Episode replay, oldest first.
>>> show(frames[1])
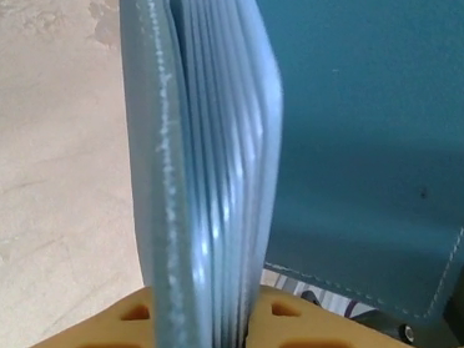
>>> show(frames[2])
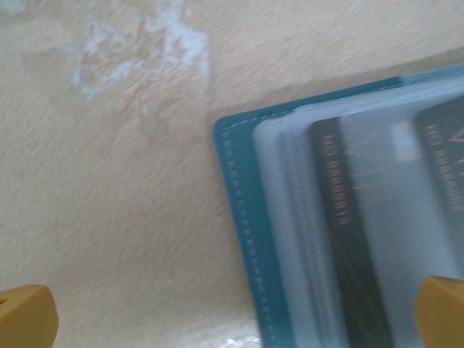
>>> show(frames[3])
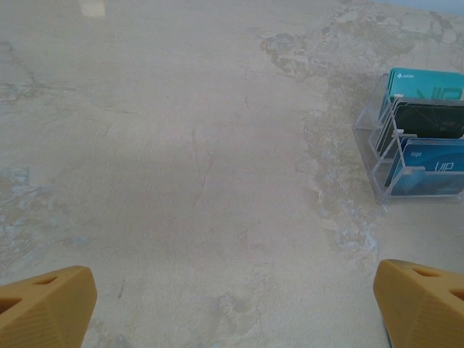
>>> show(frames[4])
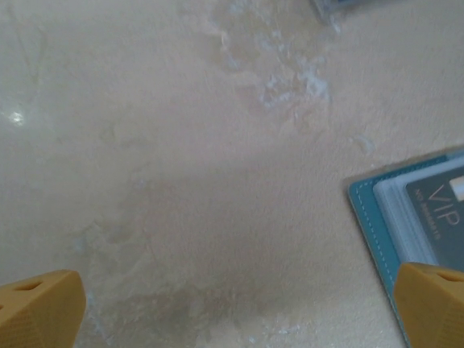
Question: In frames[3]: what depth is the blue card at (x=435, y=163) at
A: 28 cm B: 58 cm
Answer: A

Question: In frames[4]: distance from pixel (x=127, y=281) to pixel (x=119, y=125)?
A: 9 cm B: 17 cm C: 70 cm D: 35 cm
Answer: A

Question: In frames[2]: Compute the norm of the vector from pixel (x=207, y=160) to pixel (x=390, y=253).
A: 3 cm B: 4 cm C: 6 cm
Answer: C

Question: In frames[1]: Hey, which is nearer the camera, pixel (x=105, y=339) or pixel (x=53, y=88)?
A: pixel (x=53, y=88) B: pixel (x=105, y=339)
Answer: B

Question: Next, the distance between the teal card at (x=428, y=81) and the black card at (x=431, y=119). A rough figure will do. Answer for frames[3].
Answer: 4 cm.

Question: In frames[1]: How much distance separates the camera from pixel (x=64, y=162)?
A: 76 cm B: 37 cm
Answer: B

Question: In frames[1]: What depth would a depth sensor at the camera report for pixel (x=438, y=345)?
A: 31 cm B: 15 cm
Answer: B

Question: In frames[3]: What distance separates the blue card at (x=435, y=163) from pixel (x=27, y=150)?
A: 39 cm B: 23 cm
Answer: A

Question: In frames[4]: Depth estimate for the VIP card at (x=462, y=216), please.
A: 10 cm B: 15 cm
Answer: B

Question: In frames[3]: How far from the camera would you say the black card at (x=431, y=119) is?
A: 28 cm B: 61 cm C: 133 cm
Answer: A

